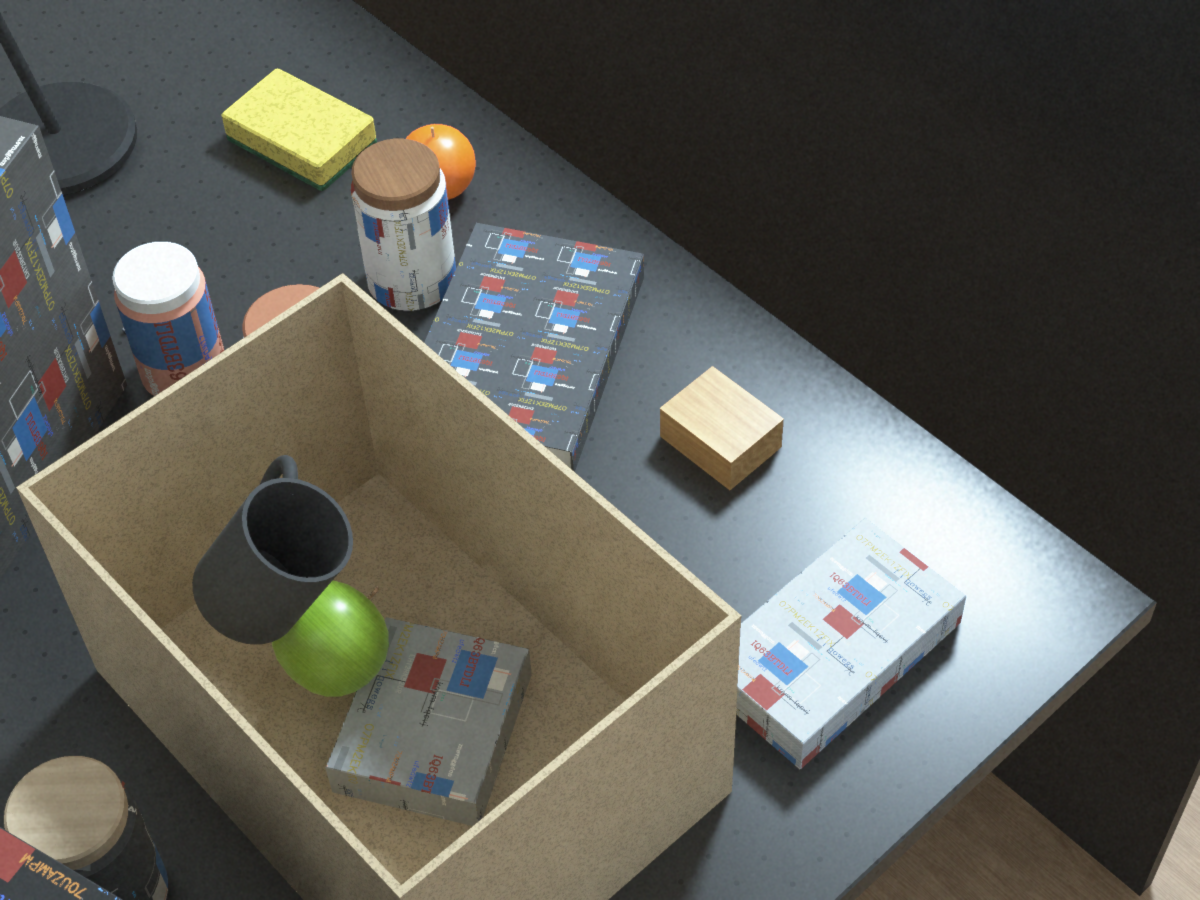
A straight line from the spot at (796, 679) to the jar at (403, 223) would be 47 centimeters long.
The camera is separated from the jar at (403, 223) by 153 centimeters.
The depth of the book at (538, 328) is 157 centimeters.
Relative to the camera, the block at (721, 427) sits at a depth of 149 centimeters.
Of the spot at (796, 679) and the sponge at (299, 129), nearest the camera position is the spot at (796, 679).
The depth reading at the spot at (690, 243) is 206 centimeters.
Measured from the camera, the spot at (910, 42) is 161 centimeters away.
